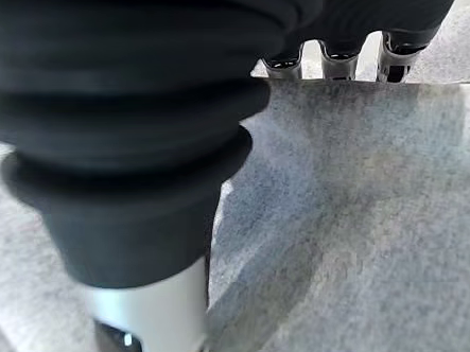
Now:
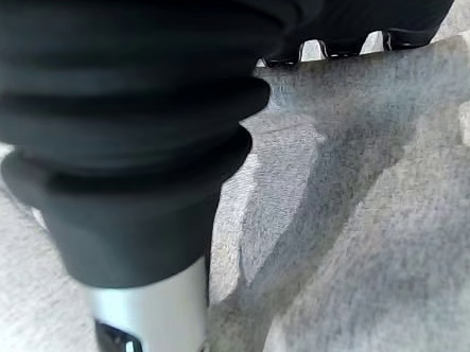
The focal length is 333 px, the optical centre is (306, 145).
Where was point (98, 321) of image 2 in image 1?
on the gripper
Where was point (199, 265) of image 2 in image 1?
on the gripper
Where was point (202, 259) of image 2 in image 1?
on the gripper
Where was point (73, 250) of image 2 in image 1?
on the gripper
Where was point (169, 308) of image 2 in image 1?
on the gripper
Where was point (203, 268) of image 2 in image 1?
on the gripper
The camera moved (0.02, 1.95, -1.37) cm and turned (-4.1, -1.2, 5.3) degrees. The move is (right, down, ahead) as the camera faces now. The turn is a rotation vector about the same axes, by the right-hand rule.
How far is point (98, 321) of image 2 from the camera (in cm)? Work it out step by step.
Same point in image 1: it moves with the camera, so can't triangulate
Depth by eye ≈ 6.4 cm
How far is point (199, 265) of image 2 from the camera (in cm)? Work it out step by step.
Same point in image 1: it moves with the camera, so can't triangulate
Depth by eye ≈ 7.1 cm
